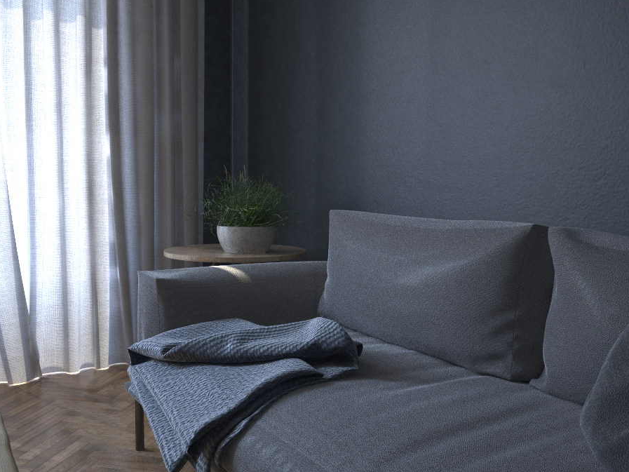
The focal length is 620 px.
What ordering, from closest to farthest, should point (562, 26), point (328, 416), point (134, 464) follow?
1. point (328, 416)
2. point (562, 26)
3. point (134, 464)

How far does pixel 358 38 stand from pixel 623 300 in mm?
1646

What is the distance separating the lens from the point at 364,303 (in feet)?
6.03

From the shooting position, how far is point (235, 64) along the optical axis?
3.41 meters

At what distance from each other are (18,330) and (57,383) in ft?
0.93

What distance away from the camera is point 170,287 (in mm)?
1937

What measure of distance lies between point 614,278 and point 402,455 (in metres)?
0.55

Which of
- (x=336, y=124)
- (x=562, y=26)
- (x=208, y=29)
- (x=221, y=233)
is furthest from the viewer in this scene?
(x=208, y=29)

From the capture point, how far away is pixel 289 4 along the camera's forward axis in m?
2.92

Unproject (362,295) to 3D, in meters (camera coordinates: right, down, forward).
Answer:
(0.14, 0.18, 1.85)

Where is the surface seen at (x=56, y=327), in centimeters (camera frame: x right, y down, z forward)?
(-119, 42, 288)

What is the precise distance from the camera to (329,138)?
8.80 feet

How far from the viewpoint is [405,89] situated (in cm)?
226

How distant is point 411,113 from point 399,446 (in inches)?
55.4

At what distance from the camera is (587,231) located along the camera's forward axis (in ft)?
4.64

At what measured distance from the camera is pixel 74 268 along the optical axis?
2.86 metres

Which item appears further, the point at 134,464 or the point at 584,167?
the point at 134,464

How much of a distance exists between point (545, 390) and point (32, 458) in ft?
5.19

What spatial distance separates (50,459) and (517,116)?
1801 mm

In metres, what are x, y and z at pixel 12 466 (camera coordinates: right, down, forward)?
(-0.35, 0.27, 0.72)

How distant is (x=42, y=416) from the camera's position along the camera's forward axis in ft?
7.69

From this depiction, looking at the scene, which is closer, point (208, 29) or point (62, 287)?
point (62, 287)

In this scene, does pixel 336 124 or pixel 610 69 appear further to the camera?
pixel 336 124
